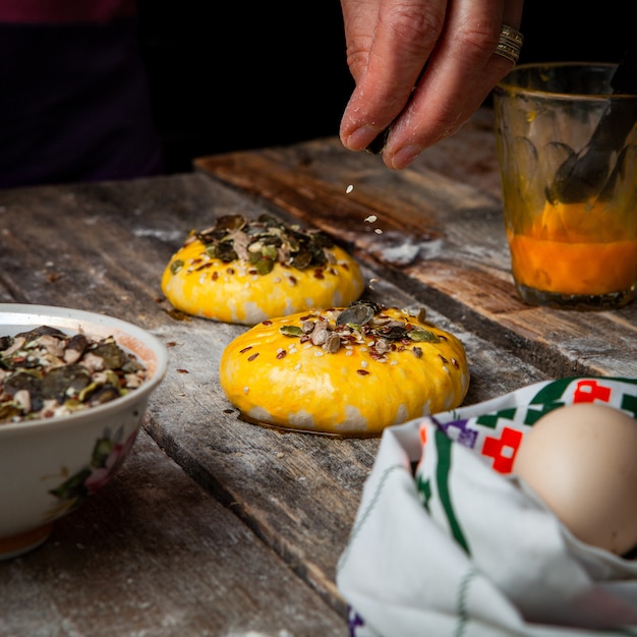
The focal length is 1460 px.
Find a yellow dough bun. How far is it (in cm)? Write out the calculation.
Position in the image: (344, 370)
Endpoints: (220, 374), (466, 366)
Span in pixels = √((466 - 220)² + (374 - 366)²) = 246 px
Physical span ≈ 10.0 cm
Depth = focal length × physical span / span in pixels = 1460 × 10.0 / 246 = 59.3 cm
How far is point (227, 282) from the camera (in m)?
0.682
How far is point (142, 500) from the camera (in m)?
0.540
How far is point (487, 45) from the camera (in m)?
0.598
